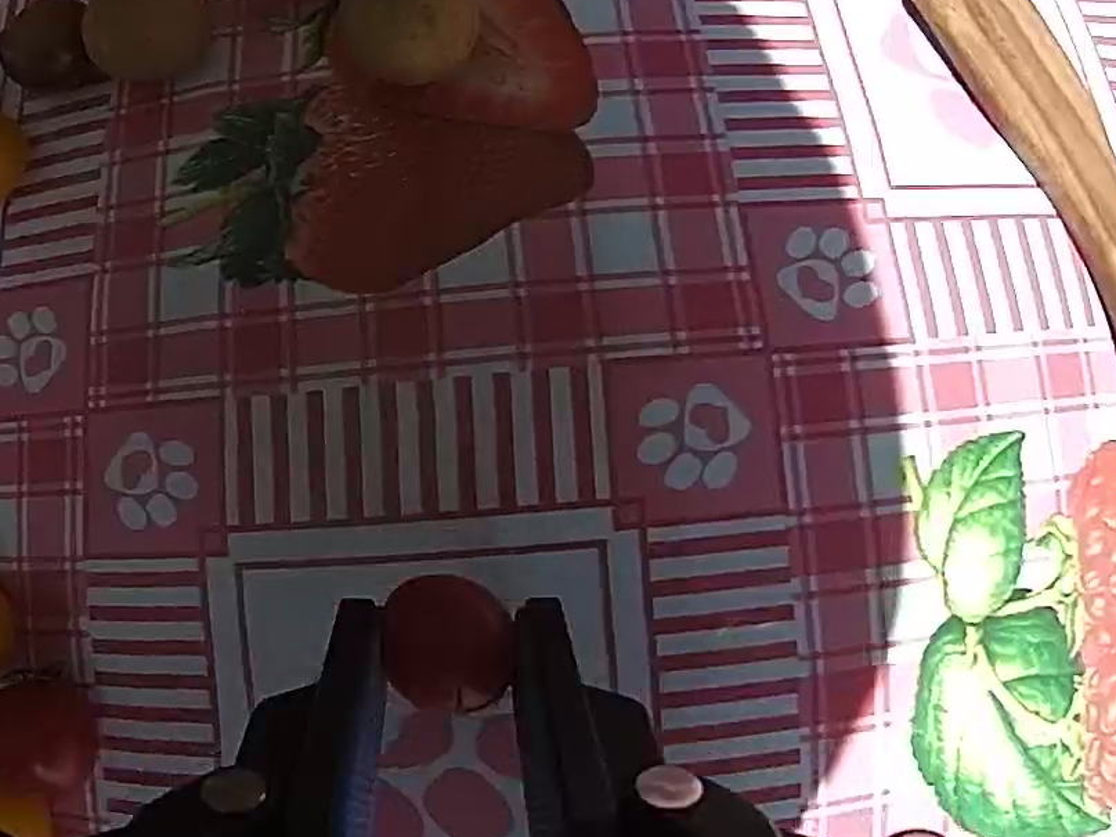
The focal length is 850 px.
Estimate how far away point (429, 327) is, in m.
0.149
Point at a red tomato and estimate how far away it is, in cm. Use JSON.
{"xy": [448, 641], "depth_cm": 11.7}
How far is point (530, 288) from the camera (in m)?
0.148
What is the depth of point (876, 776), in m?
0.125
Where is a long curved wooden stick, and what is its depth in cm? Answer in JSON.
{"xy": [1061, 136], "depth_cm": 13.1}
